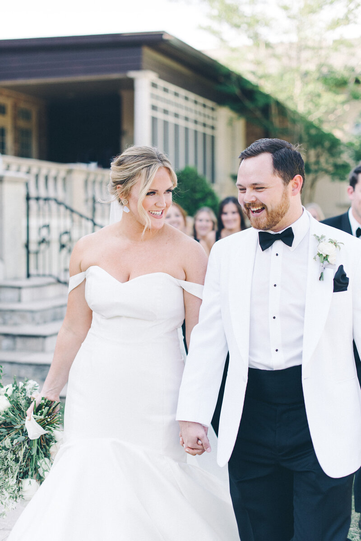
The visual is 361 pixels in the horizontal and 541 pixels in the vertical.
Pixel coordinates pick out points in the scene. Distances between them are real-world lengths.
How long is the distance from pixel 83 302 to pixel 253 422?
1231mm

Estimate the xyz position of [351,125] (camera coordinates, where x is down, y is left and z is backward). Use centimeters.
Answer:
(-542, -640, -2198)

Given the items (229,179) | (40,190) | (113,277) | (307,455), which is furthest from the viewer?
(229,179)

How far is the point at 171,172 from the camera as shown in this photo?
318cm

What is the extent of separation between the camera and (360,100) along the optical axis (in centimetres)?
1864

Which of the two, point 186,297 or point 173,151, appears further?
point 173,151

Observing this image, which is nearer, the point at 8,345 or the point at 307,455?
the point at 307,455

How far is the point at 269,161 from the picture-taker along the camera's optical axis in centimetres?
259

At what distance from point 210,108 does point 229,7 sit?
3.21 m

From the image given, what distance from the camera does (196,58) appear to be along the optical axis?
51.6 feet

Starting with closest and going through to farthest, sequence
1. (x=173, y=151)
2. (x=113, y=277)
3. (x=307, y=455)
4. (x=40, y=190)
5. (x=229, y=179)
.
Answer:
(x=307, y=455), (x=113, y=277), (x=40, y=190), (x=173, y=151), (x=229, y=179)

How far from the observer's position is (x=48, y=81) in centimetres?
1514

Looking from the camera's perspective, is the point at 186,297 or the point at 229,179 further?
the point at 229,179

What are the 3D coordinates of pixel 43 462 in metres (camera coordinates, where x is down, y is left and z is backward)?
(1.06, 0.76, -3.25)

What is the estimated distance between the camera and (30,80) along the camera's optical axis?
49.4ft

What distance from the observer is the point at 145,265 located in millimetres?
3146

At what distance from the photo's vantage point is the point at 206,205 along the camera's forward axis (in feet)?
50.1

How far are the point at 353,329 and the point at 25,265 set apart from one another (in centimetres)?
679

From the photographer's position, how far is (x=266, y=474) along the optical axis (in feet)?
8.99

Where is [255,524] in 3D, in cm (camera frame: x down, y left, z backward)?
(121, -36, -280)

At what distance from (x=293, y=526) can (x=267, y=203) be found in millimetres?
1614

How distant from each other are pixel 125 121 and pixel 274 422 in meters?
16.3

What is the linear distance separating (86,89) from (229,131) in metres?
5.34
